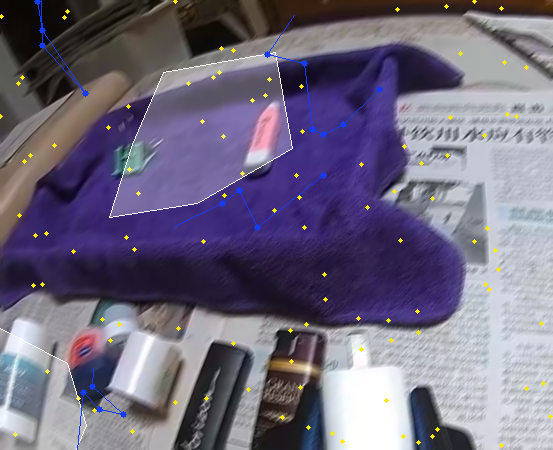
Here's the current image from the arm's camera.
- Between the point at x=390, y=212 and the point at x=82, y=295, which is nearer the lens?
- The point at x=390, y=212
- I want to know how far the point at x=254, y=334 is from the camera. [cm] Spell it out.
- Seventeen centimetres
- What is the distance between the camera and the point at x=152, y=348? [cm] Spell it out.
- Sixteen centimetres
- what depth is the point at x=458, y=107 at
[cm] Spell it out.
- Twenty-five centimetres
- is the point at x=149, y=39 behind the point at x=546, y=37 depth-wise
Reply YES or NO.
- YES
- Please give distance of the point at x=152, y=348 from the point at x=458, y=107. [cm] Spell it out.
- Twenty-five centimetres
